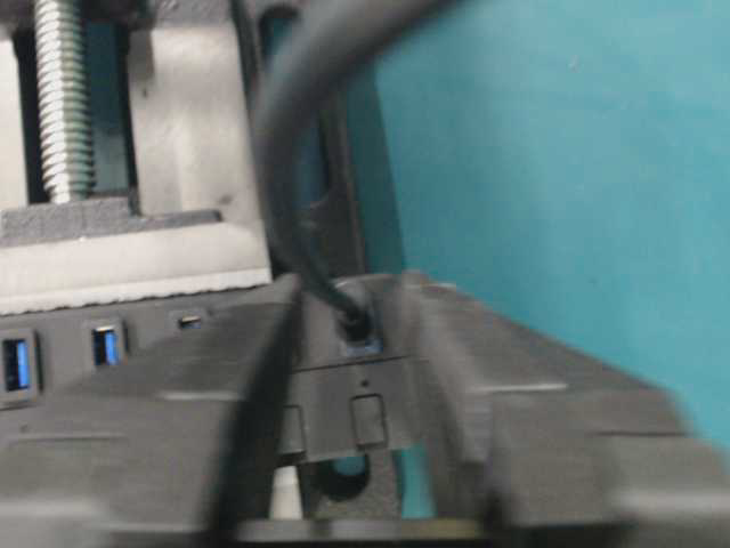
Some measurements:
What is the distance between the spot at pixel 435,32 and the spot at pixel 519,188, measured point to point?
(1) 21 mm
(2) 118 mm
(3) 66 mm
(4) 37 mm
3
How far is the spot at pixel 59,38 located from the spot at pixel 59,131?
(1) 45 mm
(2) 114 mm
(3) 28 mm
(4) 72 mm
3
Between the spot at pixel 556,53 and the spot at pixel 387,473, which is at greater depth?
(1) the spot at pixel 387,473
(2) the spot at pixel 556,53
2
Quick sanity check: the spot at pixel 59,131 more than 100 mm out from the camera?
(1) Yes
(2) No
1
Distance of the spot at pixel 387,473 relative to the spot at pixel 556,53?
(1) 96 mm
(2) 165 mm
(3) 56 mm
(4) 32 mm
2
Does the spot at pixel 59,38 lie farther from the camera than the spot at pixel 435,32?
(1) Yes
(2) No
2
